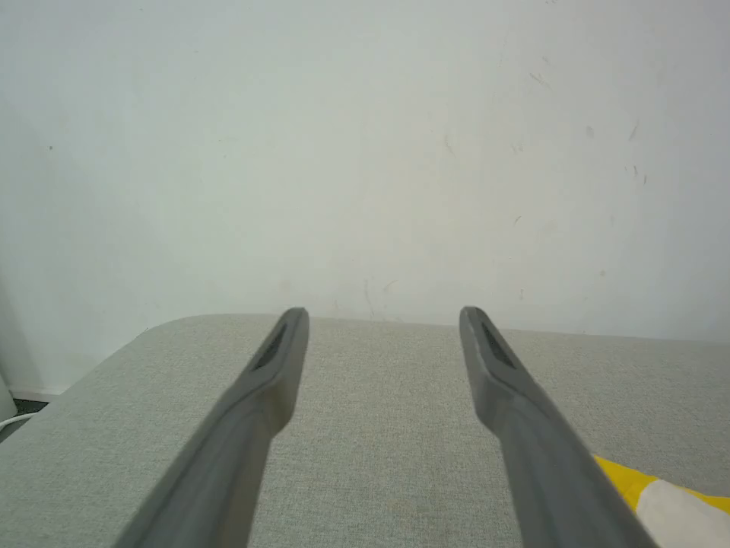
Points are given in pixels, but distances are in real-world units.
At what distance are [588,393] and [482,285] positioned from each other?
0.30m

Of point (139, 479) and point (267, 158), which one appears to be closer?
point (139, 479)

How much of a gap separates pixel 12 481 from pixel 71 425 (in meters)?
0.06

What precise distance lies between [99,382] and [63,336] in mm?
509

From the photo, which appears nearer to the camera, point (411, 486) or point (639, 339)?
point (411, 486)

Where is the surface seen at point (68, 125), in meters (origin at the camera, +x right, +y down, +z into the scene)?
(-0.466, -0.234, 0.602)

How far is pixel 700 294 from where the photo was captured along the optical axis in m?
0.57

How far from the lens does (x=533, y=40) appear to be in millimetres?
460

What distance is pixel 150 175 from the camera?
0.62 meters

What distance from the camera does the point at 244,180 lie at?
60.2cm

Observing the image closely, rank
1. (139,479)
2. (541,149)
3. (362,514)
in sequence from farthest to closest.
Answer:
(541,149) > (139,479) > (362,514)

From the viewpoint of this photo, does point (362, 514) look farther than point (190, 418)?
No

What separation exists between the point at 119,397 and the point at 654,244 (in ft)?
2.41

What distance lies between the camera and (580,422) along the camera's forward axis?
295 mm

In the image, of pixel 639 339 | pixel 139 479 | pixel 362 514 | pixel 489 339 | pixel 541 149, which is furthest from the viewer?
pixel 541 149

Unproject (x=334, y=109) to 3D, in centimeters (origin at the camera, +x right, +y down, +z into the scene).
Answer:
(-4.4, -23.7, 53.6)

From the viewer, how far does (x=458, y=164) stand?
542mm

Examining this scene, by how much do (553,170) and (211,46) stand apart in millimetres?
520

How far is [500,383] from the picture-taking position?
0.07m

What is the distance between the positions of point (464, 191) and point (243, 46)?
0.37 m

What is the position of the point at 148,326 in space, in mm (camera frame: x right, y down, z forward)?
(-419, 101, 760)

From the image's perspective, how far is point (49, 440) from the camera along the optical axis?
33.6cm

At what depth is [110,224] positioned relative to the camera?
2.196ft
